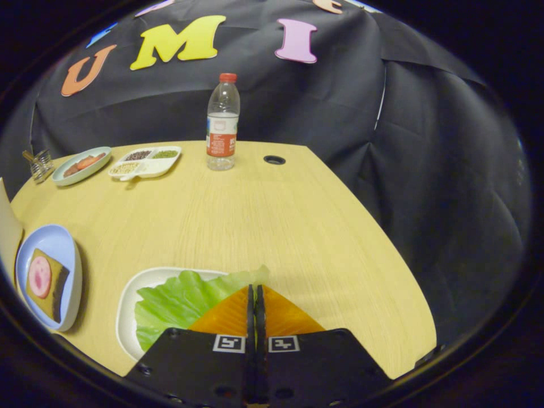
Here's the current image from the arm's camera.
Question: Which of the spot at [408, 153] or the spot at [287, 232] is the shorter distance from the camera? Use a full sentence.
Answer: In the comparison between the spot at [408, 153] and the spot at [287, 232], the closer to the camera is the spot at [287, 232].

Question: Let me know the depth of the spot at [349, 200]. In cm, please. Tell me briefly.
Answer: The camera depth at the spot at [349, 200] is 35.5 cm.

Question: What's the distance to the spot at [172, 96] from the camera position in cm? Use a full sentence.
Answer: Measured from the camera, the spot at [172, 96] is 48.3 cm away.

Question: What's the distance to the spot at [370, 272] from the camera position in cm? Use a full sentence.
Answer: In this image, the depth of the spot at [370, 272] is roughly 20.8 cm.

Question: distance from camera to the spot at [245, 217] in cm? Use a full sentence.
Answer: The distance from the camera to the spot at [245, 217] is 26.9 cm.

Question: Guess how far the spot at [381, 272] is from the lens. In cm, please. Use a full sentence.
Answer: Seen from the camera, the spot at [381, 272] lies at a depth of 20.8 cm.

